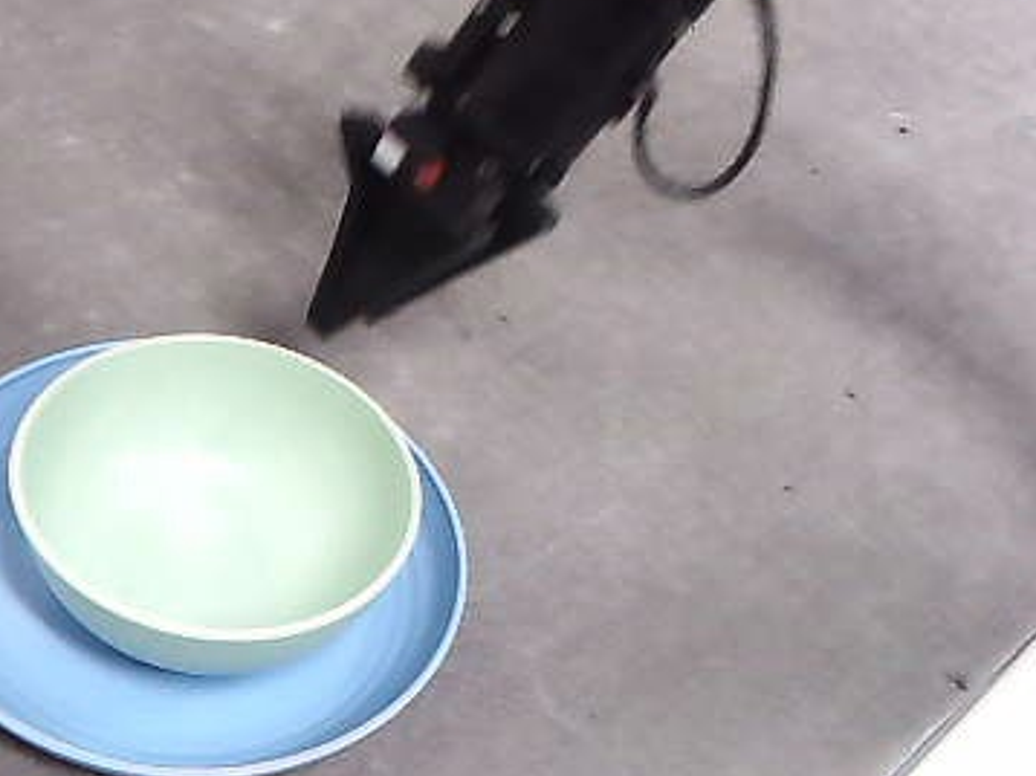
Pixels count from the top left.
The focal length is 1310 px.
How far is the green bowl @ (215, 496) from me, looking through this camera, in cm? 49.3cm
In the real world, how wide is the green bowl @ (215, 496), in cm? 13.5cm
